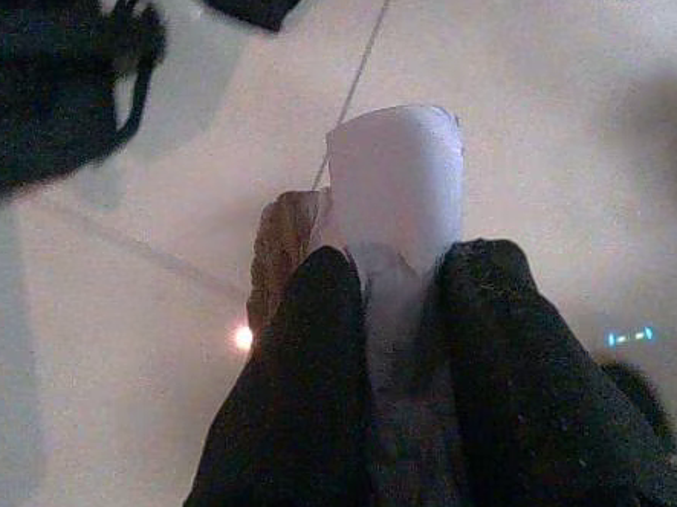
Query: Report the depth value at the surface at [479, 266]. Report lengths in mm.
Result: That's 85mm.
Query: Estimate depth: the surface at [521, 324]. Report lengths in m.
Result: 0.069m, roughly.
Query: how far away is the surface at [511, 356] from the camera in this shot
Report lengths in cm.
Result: Maybe 6.6cm.
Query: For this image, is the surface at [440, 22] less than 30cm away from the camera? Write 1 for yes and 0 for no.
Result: 0
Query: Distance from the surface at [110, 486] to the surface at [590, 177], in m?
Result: 0.589m or so.
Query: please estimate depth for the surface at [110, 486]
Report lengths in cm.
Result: 68.1cm or so.
